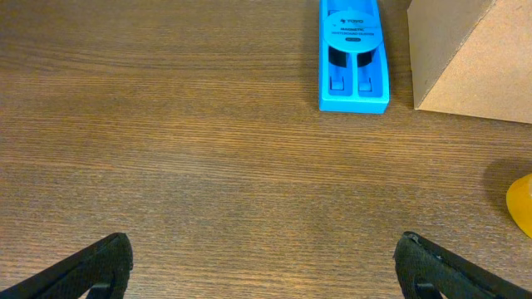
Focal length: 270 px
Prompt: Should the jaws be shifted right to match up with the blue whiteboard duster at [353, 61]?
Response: yes

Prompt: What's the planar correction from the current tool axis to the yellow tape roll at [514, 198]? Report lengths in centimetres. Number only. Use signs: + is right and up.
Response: 16.4, -3.4

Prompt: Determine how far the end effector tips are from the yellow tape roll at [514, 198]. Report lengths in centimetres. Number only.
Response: 18.3

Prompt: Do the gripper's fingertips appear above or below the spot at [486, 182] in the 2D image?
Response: below

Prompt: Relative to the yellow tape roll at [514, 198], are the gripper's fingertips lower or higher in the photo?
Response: lower

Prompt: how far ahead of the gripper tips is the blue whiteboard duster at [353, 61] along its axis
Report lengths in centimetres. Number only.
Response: 16.1

